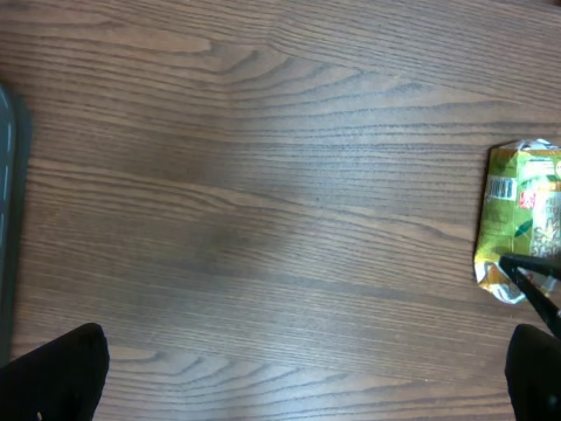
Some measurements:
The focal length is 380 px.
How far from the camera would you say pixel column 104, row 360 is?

0.099 meters.

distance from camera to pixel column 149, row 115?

0.331 meters.

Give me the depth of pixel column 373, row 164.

0.342 meters.

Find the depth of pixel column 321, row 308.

0.362 meters.

